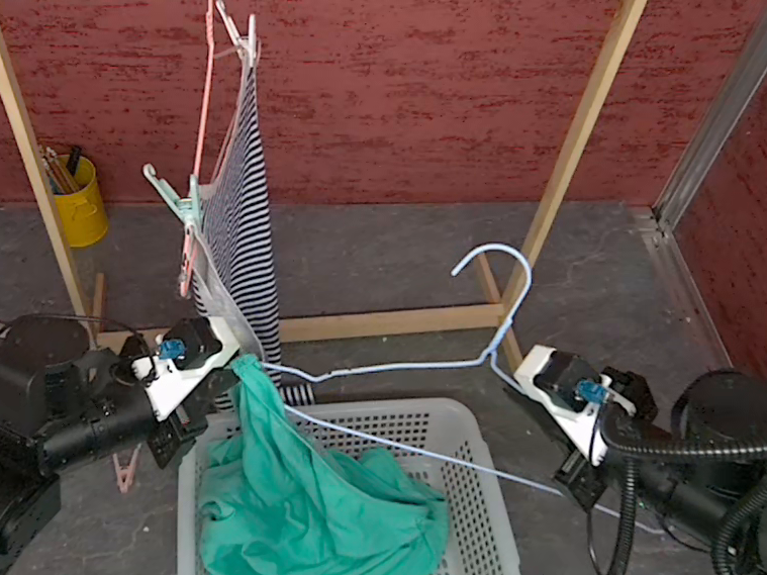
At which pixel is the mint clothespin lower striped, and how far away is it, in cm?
(189, 209), 60.7 cm
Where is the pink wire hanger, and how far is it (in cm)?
(186, 265), 59.5 cm
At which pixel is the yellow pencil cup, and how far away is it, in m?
(84, 223), 1.123 m
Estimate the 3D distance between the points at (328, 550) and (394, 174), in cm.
62.8
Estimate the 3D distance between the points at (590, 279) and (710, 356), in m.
0.202
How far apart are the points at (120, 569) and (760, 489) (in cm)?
67.7
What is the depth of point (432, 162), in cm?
118.5
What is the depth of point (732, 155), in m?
1.104
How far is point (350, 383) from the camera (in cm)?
102.1
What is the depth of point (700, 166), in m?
1.172
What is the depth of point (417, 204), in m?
1.244
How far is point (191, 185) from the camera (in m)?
0.587
